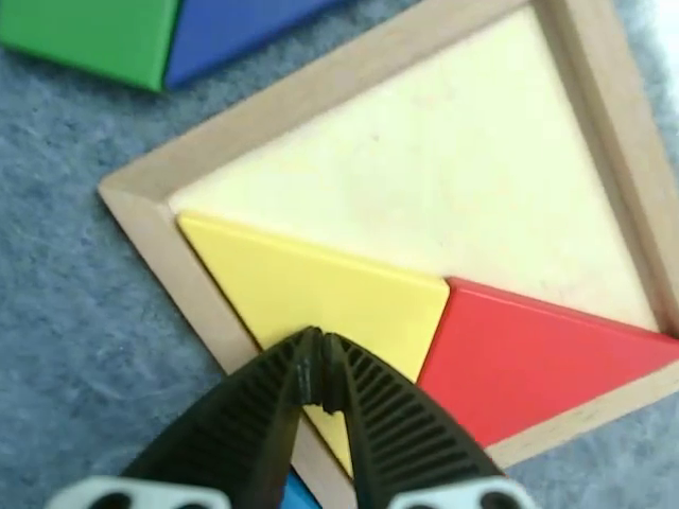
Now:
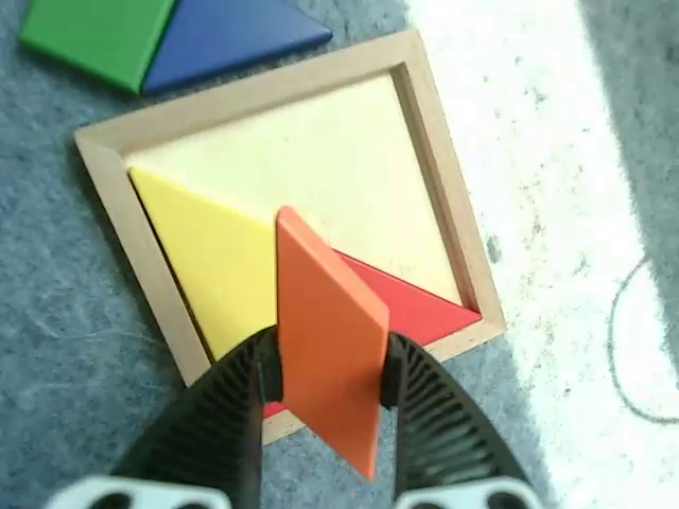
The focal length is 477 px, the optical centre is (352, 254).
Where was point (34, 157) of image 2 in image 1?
[53, 191]
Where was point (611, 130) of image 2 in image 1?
out of view
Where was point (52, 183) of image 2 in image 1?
[82, 221]
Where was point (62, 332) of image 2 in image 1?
[127, 391]
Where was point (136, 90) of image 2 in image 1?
[157, 88]
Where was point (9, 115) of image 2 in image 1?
[13, 140]
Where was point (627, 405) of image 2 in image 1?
out of view
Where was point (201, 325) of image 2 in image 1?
hidden
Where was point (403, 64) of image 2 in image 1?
out of view
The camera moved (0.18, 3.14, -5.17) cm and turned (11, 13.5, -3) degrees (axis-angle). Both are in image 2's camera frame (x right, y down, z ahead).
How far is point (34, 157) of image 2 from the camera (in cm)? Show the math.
Match in image 1: (53, 191)
Lens distortion: small
With the camera's turn undone = (53, 191) rotated by (-11, -13.5, 3) degrees = (-127, 258)
Shift in x = -127 - 34 = -161 px
Pixels from centre = -127 - 352 = -479 px
Depth = (focal length * move right - pixels from centre * move ahead) / shift = (477 * 0.18 - (-479) * (-5.17)) / (-161) = (85.86 - 2476.43) / (-161) = -2390.57 / (-161) = 14.8 cm
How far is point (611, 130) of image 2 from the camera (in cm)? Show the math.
Match in image 1: out of view, so can't triangulate
Estimated depth ~ 21.1 cm
